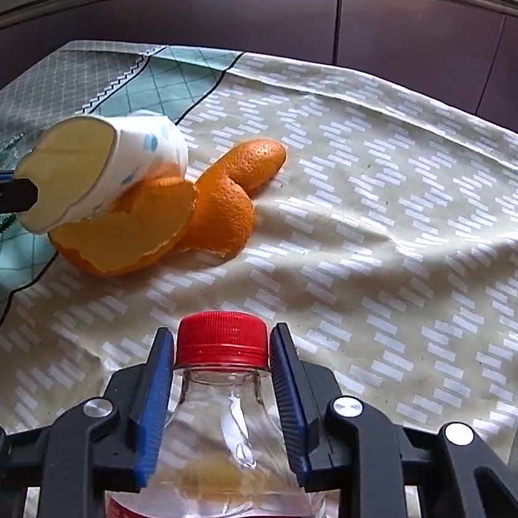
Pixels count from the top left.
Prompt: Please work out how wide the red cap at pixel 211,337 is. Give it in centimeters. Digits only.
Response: 1.7

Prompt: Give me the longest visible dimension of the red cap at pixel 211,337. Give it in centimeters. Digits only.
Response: 2.8

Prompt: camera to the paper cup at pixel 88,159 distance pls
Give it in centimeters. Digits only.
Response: 15.7

